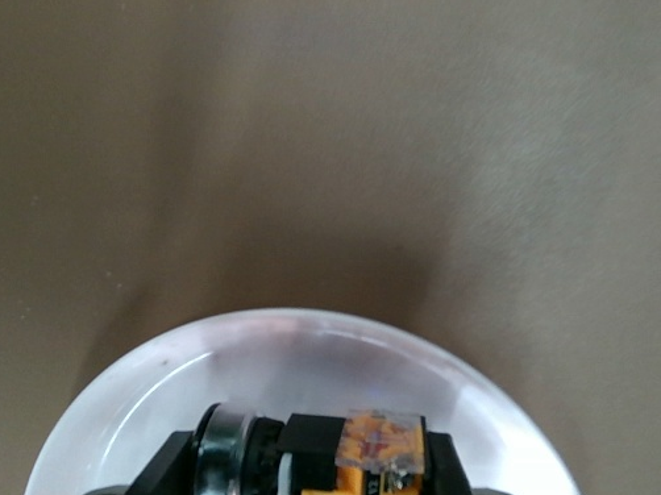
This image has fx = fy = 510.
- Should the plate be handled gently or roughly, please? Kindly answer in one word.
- Gently
- From where the camera stands, is the spot at (345, 486) or the pink plate at (319, 362) closer?
- The spot at (345, 486) is closer to the camera.
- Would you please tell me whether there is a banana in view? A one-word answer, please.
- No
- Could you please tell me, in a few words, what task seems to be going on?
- Placing or picking up a small part at a plate
- In this picture, how far from the camera is the surface at (365, 350)?
- Somewhere near 153 millimeters.
